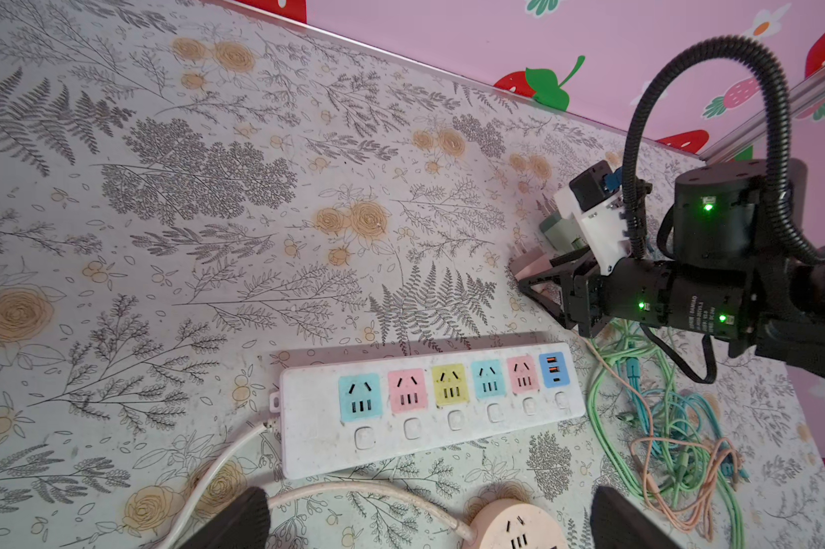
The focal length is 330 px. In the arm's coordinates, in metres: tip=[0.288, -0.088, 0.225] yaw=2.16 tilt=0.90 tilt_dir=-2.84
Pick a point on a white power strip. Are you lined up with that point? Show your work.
White power strip: pixel (361, 412)
Going straight down, the gripper lands at: (339, 476)
Offset right in the image ~ 0.010 m
Offset up in the image ~ 0.046 m
Image right, in the arm's axes = (cos(yaw), sin(yaw)) = (cos(2.16), sin(2.16)) = (-0.556, 0.831)
Image up, in the arm's axes = (-sin(yaw), cos(yaw)) = (-0.831, -0.556)
Move = offset right * image right + offset up * image up = 0.010 * (-0.556, 0.831) + 0.046 * (-0.831, -0.556) = (-0.044, -0.017) m
Goal = tip + move = (0.288, -0.088) + (-0.044, -0.017) = (0.244, -0.105) m
Distance to move = sqrt((-0.044)**2 + (-0.017)**2) = 0.047 m
Lined up (within 0.02 m)? 0.047 >= 0.02, so no
